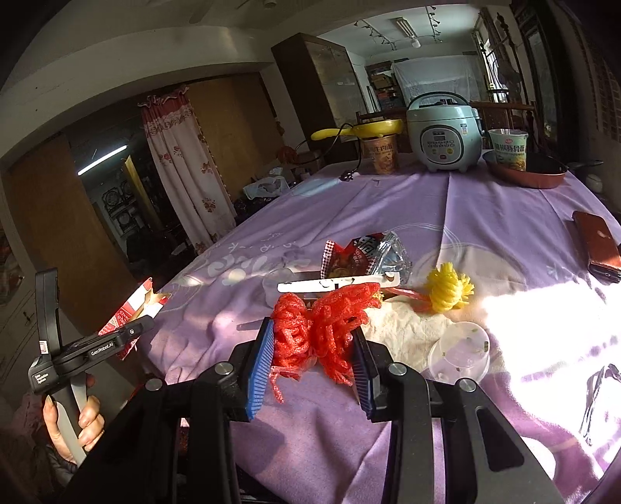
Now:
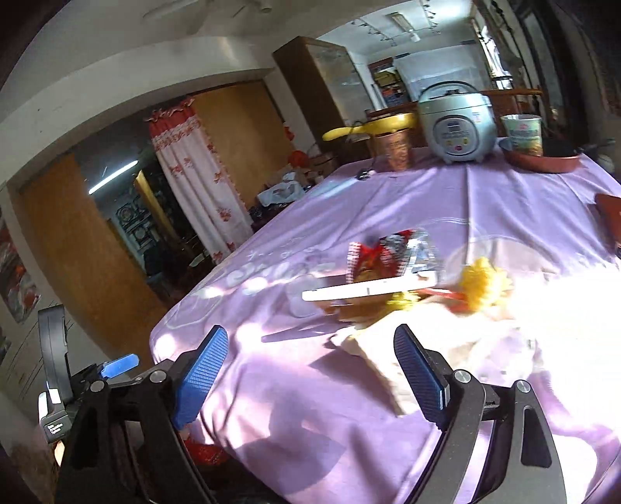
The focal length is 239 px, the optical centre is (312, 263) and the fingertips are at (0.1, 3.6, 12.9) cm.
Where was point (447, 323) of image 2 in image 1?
[409, 321]
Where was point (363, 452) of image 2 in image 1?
[324, 434]
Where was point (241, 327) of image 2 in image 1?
[218, 315]
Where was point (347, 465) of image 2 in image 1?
[310, 445]
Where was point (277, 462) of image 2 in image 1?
[245, 441]
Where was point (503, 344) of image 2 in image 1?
[461, 344]
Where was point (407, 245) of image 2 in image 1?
[379, 247]
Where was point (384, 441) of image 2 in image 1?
[344, 425]
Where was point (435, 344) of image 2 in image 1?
[394, 339]
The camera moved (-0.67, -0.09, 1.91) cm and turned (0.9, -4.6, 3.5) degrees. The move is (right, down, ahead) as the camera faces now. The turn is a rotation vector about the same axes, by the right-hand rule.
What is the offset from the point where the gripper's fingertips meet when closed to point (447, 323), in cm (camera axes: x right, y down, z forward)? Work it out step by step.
Same point in image 1: (409, 321)
Lens distortion: too large to triangulate
Depth by eye ≈ 17.8 cm
Right of the camera ≈ 11.7 cm
Down from the camera ≈ 5.1 cm
From the fingertips = (right, down, depth) - fingertips = (11.7, 5.1, 17.8) - (0.1, 3.6, 12.9) = (11.6, 1.5, 4.9) cm
Between the fingers? no
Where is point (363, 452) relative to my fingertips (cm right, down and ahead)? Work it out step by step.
Same point in image 1: (324, 434)
Lens distortion: too large to triangulate
Depth by eye ≈ 12.1 cm
Right of the camera ≈ 3.4 cm
Down from the camera ≈ 12.8 cm
From the fingertips = (right, down, depth) - fingertips = (3.4, 12.8, 12.1) - (0.1, 3.6, 12.9) = (3.3, 9.2, -0.8) cm
Between the fingers? no
